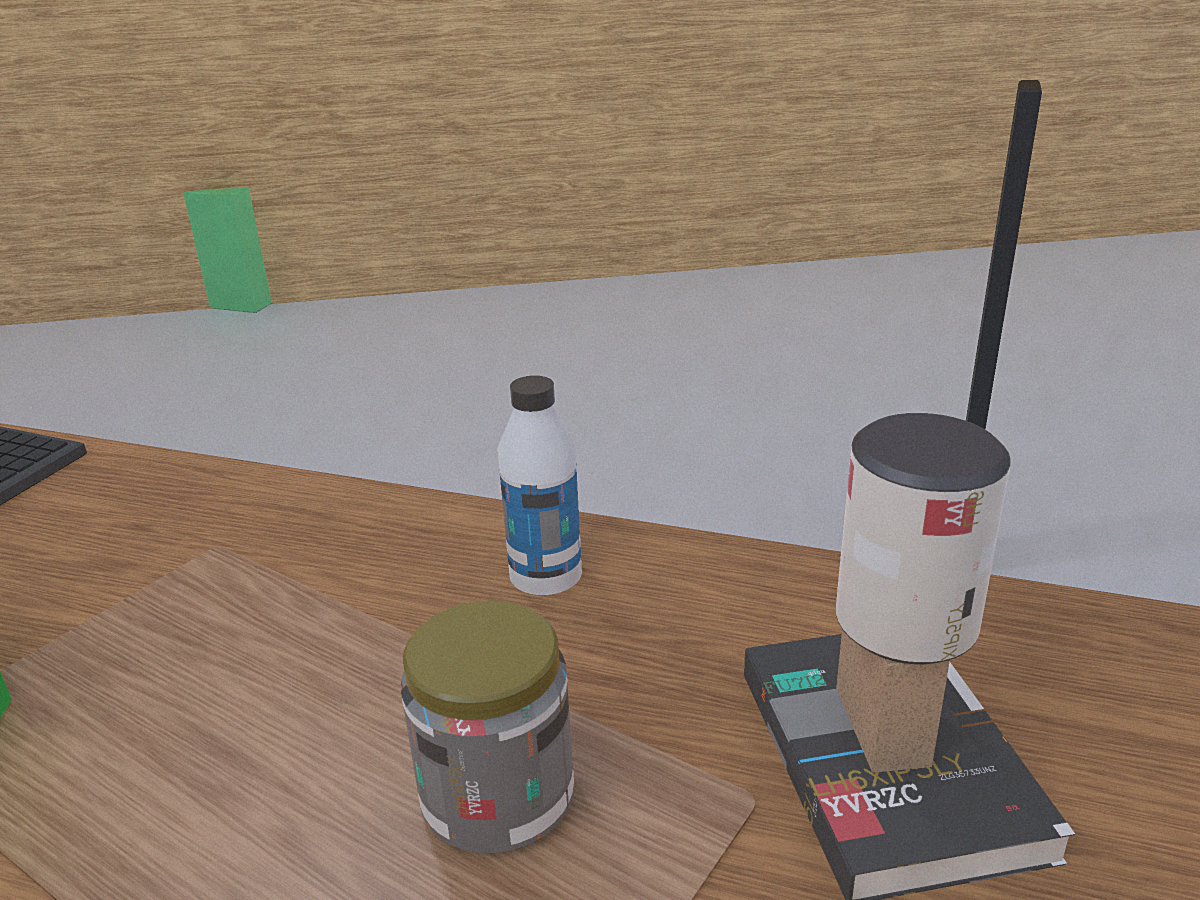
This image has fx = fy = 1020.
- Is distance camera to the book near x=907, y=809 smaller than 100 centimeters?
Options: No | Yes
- Yes
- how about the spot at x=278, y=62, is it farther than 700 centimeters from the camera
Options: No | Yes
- No
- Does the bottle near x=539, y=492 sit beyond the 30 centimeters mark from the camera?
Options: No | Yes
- Yes
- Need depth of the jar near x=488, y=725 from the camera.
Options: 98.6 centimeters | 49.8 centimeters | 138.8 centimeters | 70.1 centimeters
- 49.8 centimeters
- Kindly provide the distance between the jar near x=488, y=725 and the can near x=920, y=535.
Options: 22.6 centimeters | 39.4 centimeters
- 22.6 centimeters
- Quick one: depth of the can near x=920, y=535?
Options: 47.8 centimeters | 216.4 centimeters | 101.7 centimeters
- 47.8 centimeters
